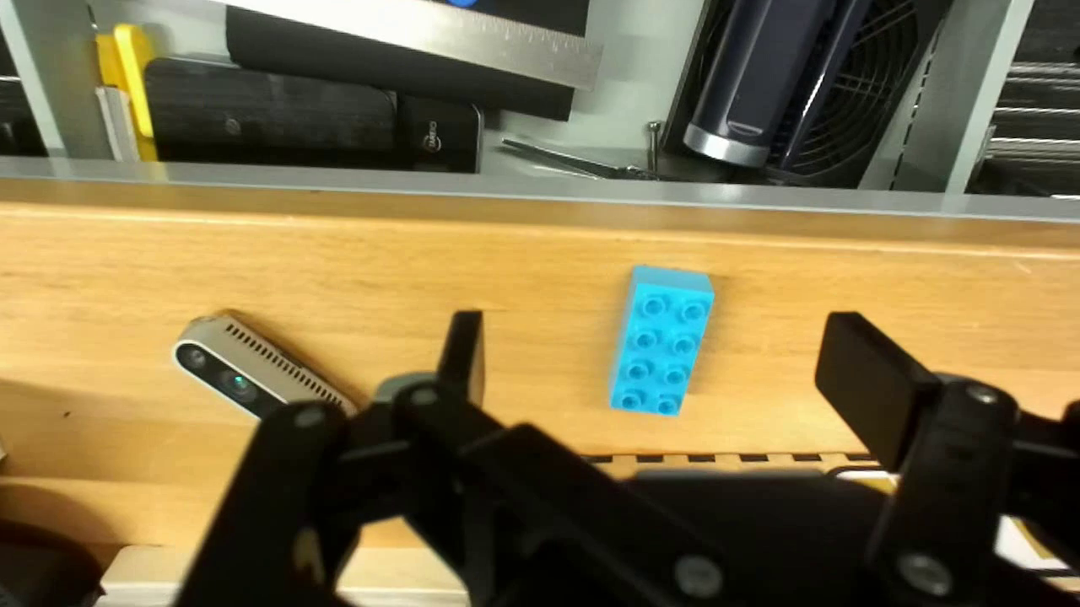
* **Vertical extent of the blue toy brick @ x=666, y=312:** 1 in
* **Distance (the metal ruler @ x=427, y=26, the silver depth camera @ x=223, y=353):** 8 in
